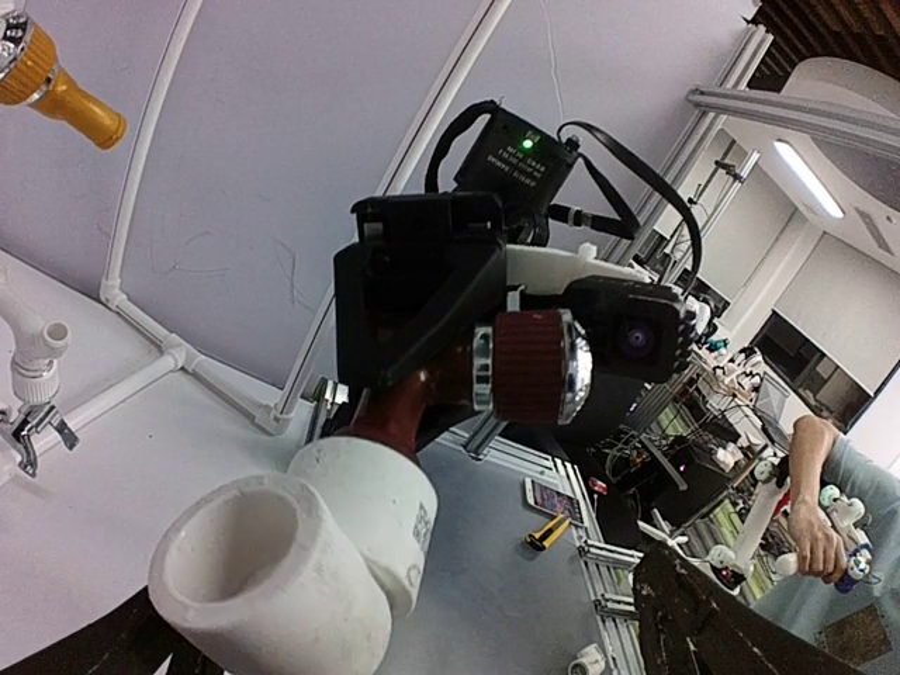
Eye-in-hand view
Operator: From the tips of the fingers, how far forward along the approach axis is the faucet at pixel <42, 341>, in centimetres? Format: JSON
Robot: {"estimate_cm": 13.3}
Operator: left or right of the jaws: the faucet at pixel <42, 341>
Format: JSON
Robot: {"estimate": "left"}
